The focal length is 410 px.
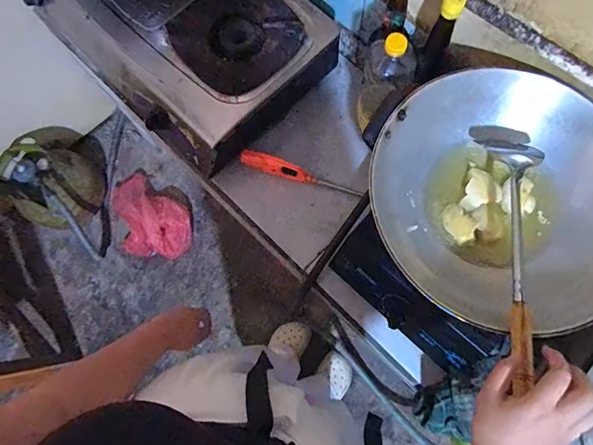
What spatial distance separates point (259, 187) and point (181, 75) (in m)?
0.25

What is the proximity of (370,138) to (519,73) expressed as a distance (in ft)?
0.80

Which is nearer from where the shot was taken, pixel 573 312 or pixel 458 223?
pixel 573 312

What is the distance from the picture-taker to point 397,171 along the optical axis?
0.61 metres

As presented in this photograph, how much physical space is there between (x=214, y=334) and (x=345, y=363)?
421 mm

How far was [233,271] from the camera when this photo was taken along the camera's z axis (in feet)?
4.52

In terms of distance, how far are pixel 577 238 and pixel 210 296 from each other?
106.1 cm

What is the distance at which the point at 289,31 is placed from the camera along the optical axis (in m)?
0.76

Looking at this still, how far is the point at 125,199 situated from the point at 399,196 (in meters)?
1.04

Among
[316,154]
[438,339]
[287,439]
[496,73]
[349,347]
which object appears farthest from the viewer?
[349,347]

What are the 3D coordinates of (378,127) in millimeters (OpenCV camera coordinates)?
(118, -138, 581)

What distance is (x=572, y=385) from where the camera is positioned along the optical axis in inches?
15.86

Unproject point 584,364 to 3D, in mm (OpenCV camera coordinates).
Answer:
(399, 194, 564)

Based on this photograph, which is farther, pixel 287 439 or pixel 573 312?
pixel 573 312

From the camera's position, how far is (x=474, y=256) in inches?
24.05

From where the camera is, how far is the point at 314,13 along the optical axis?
766 mm

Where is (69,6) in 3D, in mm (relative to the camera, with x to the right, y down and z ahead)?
(-497, -475, 894)

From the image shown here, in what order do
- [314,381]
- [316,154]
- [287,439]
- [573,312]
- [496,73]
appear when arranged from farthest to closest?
[314,381]
[316,154]
[496,73]
[573,312]
[287,439]

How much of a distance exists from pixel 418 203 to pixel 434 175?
6.0 cm

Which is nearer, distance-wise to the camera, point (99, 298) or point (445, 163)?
point (445, 163)

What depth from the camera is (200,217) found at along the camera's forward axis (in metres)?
1.41

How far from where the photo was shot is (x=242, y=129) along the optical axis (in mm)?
755

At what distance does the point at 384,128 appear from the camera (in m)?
0.58
